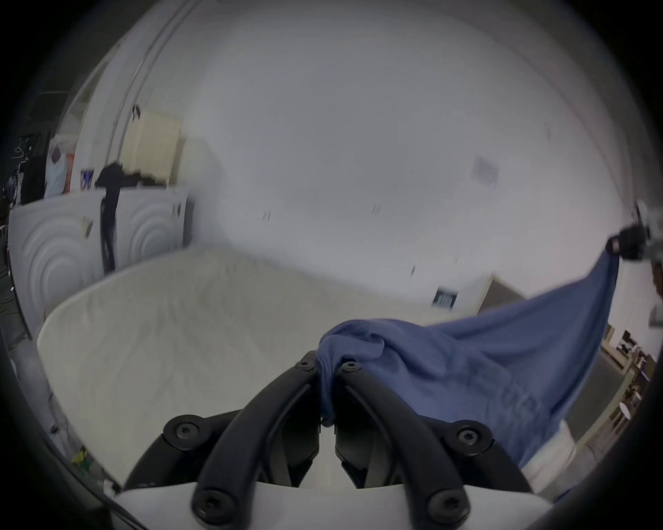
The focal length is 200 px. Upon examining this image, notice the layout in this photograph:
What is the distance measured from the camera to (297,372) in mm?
84

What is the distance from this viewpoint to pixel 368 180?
1061 mm

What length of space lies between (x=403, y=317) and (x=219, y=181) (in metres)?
1.410

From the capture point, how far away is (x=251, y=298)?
71.3cm

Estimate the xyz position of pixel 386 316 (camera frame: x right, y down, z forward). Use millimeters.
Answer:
(256, 235, 871)

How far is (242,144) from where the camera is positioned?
41.33 inches

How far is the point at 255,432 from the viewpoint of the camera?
43 millimetres

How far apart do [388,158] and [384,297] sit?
818 mm

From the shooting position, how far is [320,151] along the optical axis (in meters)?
1.036

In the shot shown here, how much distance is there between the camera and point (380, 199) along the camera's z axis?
1084 millimetres

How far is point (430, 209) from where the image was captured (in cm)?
106.9

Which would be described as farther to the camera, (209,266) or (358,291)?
(358,291)

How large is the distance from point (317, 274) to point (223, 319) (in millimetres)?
741

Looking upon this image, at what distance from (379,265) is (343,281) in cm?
24.5

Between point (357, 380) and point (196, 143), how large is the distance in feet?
5.648

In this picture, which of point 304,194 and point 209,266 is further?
point 304,194

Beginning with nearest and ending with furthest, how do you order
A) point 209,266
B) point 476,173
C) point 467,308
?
point 209,266, point 476,173, point 467,308

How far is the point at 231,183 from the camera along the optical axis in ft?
3.708

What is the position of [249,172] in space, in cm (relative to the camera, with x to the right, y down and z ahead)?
(-53.0, -60.2, 110.1)

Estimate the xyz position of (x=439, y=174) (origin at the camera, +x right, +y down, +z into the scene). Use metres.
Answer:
(0.658, -0.559, 1.000)

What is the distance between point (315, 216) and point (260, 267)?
43.2 centimetres

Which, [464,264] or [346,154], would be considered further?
[464,264]

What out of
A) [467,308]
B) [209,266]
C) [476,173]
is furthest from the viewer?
[467,308]
